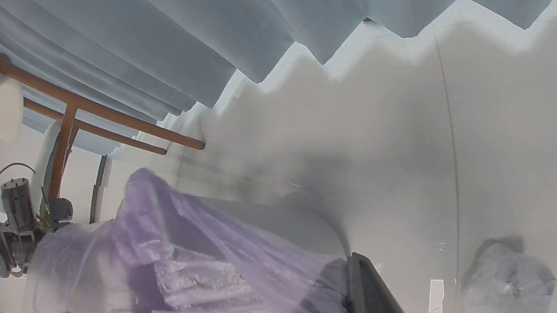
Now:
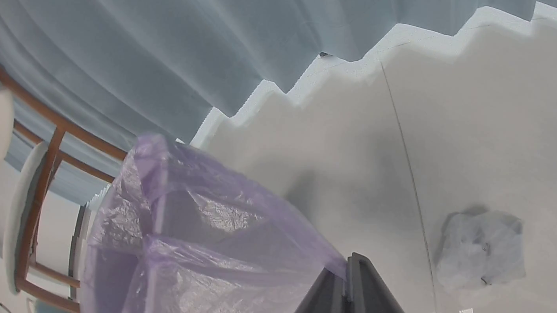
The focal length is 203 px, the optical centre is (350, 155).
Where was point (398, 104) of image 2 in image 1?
[452, 100]
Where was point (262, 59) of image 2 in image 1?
[299, 25]
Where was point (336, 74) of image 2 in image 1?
[381, 46]
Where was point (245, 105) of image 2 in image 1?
[274, 70]
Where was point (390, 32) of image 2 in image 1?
[452, 7]
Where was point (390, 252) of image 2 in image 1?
[421, 264]
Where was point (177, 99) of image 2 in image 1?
[198, 60]
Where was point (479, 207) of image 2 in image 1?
[517, 238]
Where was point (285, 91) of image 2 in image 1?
[322, 62]
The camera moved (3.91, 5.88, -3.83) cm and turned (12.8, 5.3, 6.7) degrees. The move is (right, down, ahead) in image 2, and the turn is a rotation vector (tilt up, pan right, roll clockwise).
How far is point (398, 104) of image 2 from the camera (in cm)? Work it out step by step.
In image 1: (452, 100)
Lens distortion: too large to triangulate
Estimated depth ~ 36.6 cm
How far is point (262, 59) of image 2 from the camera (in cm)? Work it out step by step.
In image 1: (299, 25)
Lens distortion: too large to triangulate
Estimated depth ~ 36.9 cm
